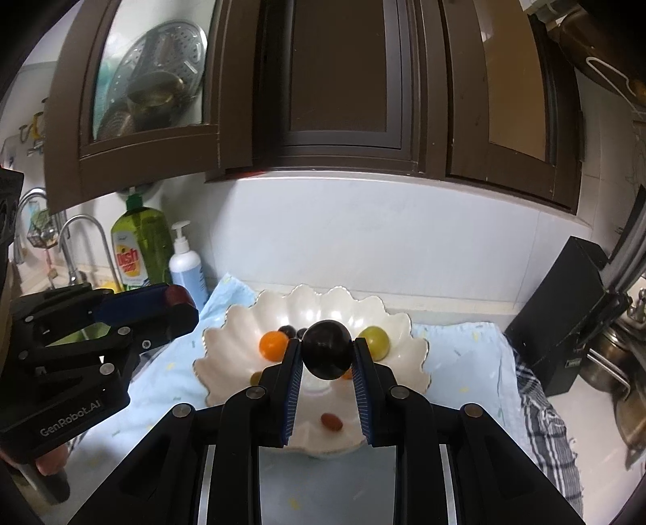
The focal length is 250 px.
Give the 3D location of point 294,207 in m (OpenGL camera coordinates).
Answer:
(-0.049, 0.108, -0.373)

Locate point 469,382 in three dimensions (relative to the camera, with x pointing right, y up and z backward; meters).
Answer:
(0.206, -0.151, -0.294)

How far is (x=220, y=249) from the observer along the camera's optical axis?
1.395ft

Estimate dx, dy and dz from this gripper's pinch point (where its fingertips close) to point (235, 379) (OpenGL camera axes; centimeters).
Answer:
(-11.8, -9.3, -15.6)

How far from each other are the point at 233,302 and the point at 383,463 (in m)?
0.359

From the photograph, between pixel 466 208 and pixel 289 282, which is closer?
pixel 466 208

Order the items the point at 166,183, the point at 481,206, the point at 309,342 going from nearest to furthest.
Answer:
the point at 309,342, the point at 481,206, the point at 166,183

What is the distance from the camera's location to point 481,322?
36.5cm

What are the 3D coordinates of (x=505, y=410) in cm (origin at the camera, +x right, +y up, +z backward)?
(24.4, -18.2, -23.8)

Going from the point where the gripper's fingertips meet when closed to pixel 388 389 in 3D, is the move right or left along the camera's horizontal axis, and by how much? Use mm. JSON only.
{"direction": "right", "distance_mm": 21}

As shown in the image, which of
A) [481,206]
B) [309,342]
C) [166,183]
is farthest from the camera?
[166,183]

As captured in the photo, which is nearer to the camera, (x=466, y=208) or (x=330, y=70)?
(x=466, y=208)

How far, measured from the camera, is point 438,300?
40.7cm

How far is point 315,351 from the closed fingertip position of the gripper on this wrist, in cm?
2.2

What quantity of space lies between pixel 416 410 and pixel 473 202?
36.1 cm

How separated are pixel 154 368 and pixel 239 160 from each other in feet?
1.152

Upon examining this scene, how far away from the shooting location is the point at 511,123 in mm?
303

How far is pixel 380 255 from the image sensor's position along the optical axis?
0.389 m

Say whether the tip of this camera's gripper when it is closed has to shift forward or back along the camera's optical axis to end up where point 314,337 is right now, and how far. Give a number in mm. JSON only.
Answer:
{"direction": "back", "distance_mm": 18}

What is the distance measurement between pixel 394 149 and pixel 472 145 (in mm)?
160

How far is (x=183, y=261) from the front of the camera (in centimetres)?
37.3

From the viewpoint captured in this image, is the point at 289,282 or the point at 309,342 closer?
the point at 309,342

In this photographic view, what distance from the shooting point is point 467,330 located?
1.211 ft

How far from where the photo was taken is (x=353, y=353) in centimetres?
11.1

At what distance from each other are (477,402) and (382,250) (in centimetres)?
27.2

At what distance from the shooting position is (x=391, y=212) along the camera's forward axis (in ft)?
1.165

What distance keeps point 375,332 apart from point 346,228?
0.161m
